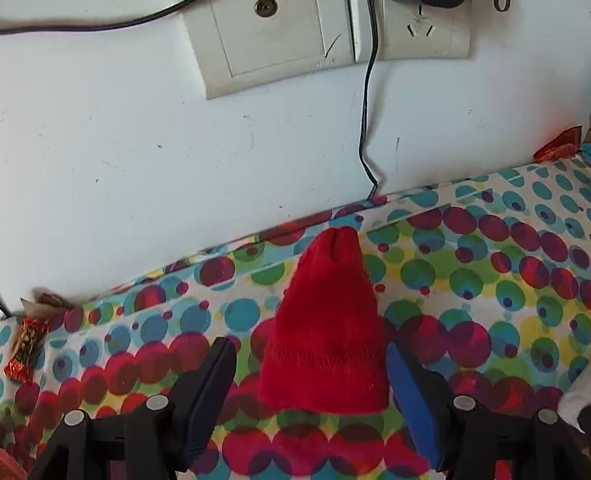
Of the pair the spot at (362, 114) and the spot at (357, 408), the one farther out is the spot at (362, 114).
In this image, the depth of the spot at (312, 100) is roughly 168 millimeters.
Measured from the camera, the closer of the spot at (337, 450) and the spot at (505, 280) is the spot at (337, 450).
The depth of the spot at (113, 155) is 156 millimeters.
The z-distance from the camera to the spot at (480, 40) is 150 millimeters.
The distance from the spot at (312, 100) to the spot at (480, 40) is 133 millimeters.
